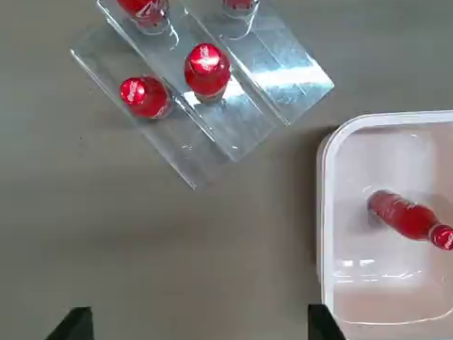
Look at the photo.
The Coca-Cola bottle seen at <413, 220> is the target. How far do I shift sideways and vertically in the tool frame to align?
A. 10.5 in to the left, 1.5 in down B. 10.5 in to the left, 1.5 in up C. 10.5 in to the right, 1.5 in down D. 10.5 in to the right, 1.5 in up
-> C
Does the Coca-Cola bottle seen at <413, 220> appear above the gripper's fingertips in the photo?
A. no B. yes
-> B
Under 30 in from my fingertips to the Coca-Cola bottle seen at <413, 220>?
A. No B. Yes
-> B
